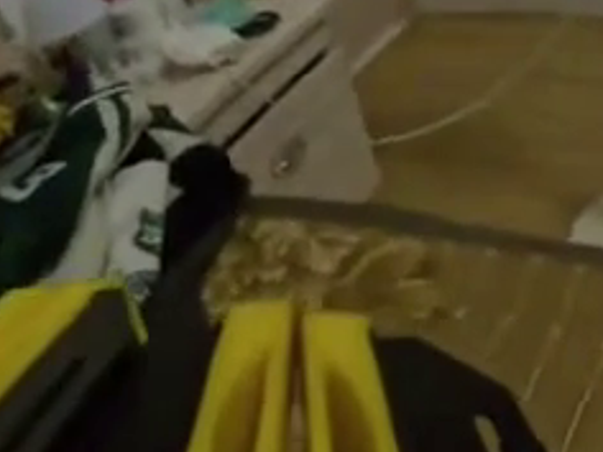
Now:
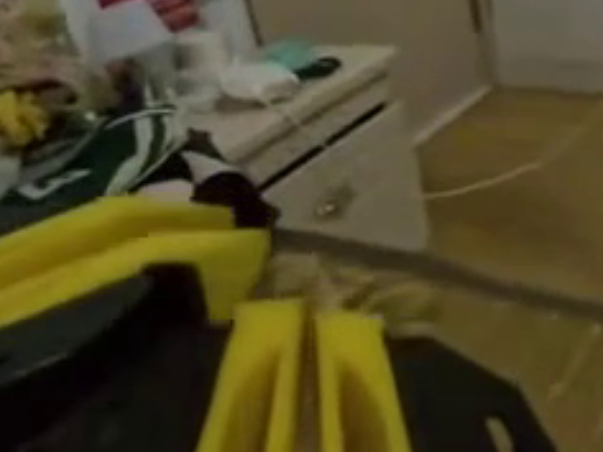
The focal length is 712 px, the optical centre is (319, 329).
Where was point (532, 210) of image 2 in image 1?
[472, 137]
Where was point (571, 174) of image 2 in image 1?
[504, 98]
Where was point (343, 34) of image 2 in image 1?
out of view
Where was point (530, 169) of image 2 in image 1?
[464, 96]
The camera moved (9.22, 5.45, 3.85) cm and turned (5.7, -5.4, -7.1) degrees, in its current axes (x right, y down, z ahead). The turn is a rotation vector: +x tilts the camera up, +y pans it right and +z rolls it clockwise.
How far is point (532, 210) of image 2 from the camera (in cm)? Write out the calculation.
Same point in image 1: (472, 137)
Lens distortion: too large to triangulate
Estimated depth ≈ 216.2 cm
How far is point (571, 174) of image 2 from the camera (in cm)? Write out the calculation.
Same point in image 1: (504, 98)
Lens distortion: too large to triangulate
Estimated depth ≈ 229.8 cm
